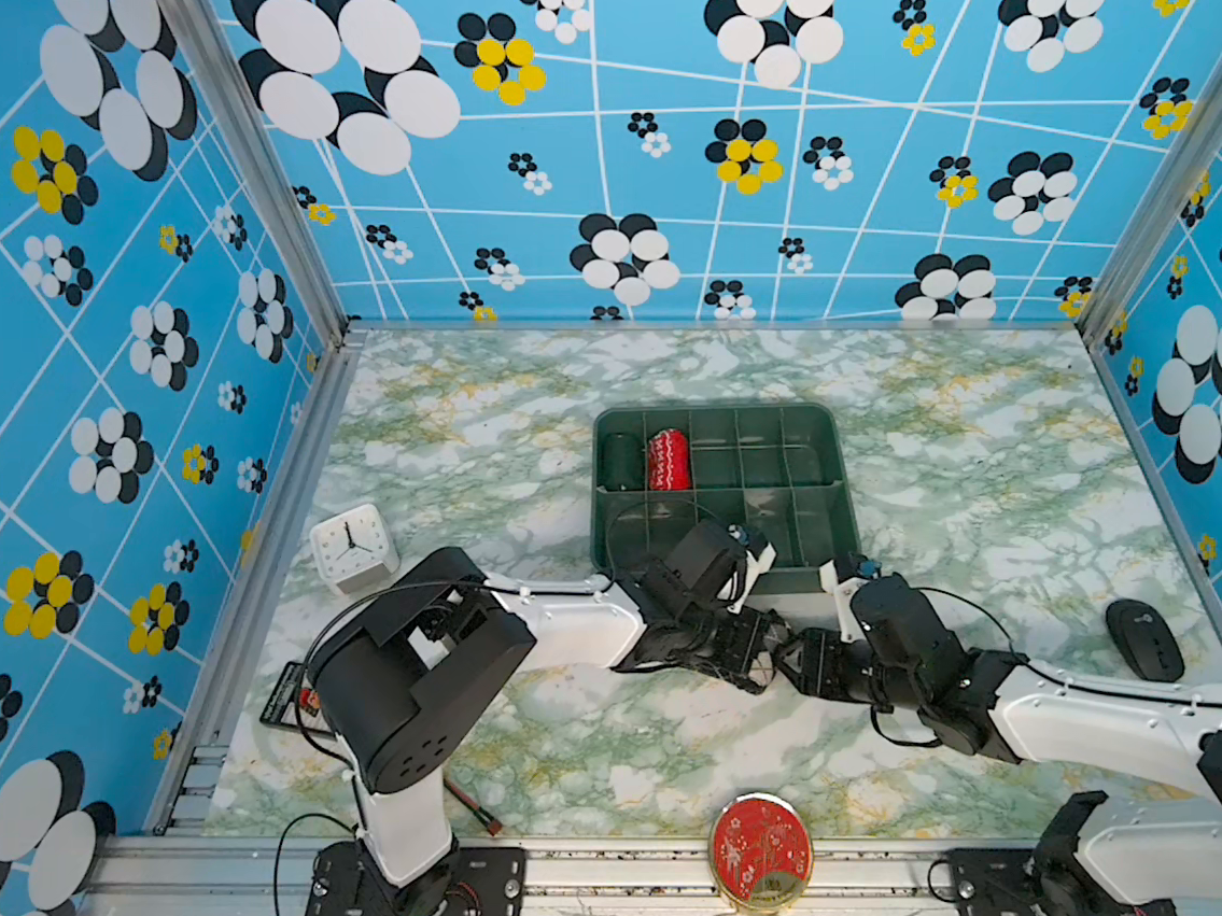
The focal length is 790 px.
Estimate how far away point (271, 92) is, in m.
0.970
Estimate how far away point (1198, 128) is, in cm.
97.2
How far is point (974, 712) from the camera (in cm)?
62.9
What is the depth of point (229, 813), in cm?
80.0
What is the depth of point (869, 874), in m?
0.777
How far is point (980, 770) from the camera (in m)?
0.824
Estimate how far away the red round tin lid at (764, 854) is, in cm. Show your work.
Endpoints: (712, 854), (815, 854)
Physical span ≈ 9.7 cm
Span in pixels = 815 − 712 = 103 px
Depth = focal length × physical span / span in pixels = 790 × 9.7 / 103 = 74.4 cm
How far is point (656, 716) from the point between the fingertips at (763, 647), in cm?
14.2
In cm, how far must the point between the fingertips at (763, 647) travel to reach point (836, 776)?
14.8
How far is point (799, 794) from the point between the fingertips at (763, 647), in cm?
15.3
